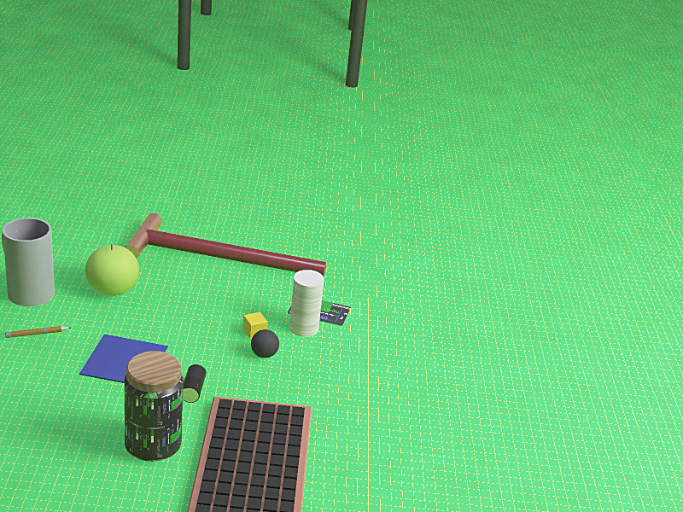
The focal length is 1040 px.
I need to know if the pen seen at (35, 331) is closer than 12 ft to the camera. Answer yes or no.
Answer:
Yes.
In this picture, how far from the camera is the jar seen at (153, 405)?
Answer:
Roughly 4.0 ft.
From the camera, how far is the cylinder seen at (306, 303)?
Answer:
Roughly 4.9 ft.
